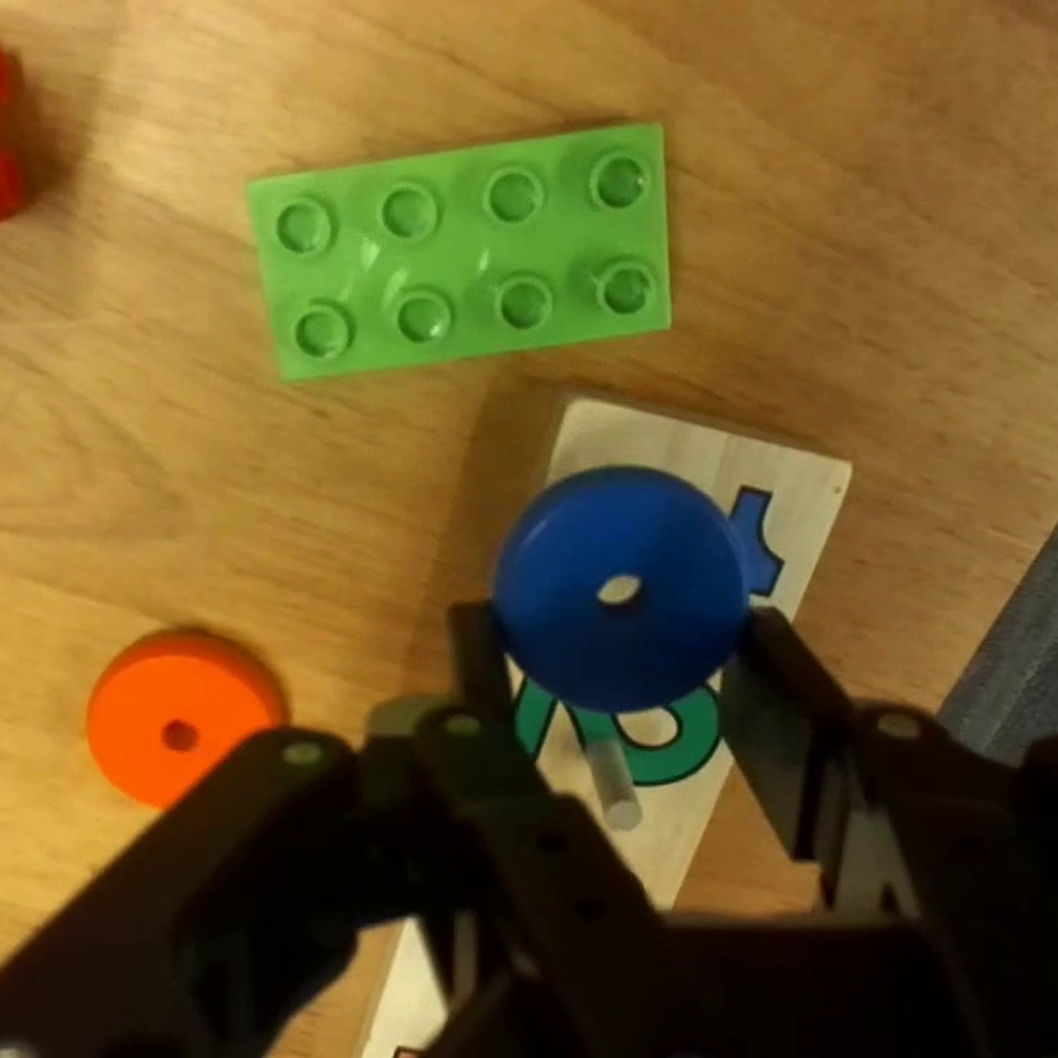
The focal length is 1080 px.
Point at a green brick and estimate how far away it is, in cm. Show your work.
Pixel: (473, 252)
Opposite edges: (263, 283), (666, 224)
Size in the image = sqrt((666 - 263)**2 + (283 - 224)**2) = 407 px
Actual size ~ 6.4 cm
Distance = focal length * actual size / size in the image = 1080 * 6.4 / 407 = 17.0 cm
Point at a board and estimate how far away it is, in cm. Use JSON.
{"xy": [781, 487], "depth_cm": 19.2}
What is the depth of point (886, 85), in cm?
18.0
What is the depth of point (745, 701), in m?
0.161
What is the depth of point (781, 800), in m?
0.146
